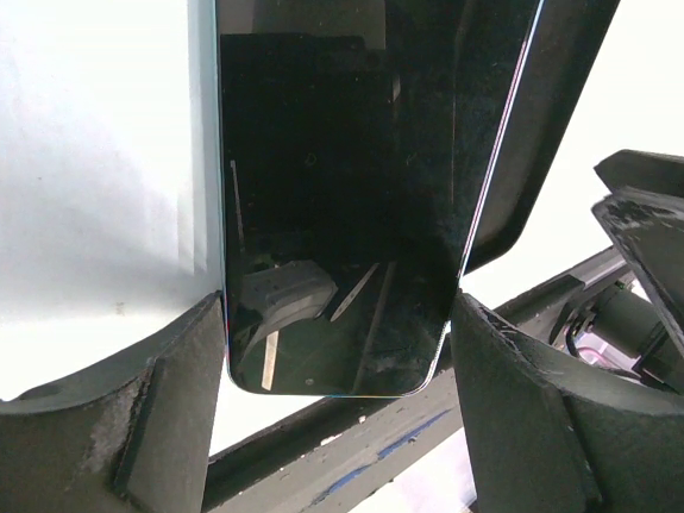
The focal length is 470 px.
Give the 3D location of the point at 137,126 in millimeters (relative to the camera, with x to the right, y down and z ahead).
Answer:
(-47, -30, 105)

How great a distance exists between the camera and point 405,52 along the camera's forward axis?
0.106 metres

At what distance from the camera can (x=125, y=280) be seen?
0.126 metres

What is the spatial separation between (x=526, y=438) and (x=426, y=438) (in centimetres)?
32.1

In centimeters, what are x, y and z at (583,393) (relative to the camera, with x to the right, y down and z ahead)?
(3.7, 2.1, 7.1)

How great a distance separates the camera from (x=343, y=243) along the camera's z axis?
0.132 meters

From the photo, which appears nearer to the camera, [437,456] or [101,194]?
[101,194]

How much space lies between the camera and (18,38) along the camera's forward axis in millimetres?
83

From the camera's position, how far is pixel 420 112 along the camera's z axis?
0.372ft

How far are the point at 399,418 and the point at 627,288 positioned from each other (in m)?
0.401

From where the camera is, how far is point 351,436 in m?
0.284

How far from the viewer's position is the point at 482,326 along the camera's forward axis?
11.2 cm

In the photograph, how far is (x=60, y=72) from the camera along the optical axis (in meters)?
0.090

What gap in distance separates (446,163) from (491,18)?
0.035m

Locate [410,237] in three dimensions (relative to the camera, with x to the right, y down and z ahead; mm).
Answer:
(20, -5, 132)

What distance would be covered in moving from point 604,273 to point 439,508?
38.1 cm

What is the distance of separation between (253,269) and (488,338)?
0.067m

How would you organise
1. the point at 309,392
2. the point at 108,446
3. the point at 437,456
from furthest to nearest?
the point at 437,456
the point at 309,392
the point at 108,446

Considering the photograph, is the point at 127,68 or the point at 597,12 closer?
the point at 127,68

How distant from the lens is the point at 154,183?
116 millimetres

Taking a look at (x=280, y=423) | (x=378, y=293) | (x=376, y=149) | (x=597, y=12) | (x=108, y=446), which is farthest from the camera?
(x=280, y=423)

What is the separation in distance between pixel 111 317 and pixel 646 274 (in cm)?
17.4
